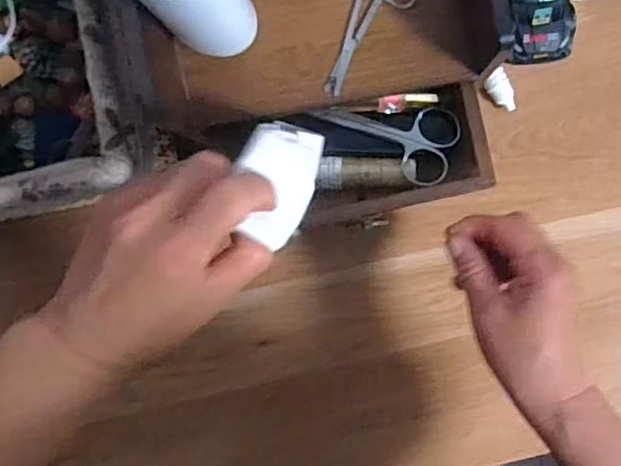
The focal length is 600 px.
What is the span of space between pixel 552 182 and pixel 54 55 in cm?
40.3

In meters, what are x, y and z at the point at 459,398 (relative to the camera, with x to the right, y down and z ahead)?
(0.129, 0.142, 0.507)

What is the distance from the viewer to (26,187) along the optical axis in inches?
15.03

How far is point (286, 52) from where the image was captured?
1.124ft

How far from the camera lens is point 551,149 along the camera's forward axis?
48.5 centimetres

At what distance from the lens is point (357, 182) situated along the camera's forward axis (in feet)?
1.277

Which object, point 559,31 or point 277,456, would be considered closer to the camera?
point 559,31

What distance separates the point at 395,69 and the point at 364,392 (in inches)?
11.25

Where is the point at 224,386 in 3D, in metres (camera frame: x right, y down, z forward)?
(-0.065, 0.122, 0.503)

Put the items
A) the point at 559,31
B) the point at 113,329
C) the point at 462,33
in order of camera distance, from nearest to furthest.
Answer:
the point at 113,329 → the point at 462,33 → the point at 559,31

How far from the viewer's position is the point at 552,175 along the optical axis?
486 mm

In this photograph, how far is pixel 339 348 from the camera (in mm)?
510

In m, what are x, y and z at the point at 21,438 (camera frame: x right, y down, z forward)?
(-0.115, 0.083, 0.270)

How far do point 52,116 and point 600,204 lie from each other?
1.443 ft

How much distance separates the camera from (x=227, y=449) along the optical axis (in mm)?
513

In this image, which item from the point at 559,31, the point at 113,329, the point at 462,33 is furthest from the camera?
the point at 559,31

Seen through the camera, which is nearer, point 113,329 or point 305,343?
point 113,329

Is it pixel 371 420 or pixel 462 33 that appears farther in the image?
pixel 371 420

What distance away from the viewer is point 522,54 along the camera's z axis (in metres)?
0.472

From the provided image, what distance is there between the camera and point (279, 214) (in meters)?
0.309

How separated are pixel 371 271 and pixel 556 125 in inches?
7.93

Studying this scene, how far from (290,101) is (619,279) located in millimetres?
330

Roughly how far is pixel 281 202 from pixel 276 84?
0.246ft
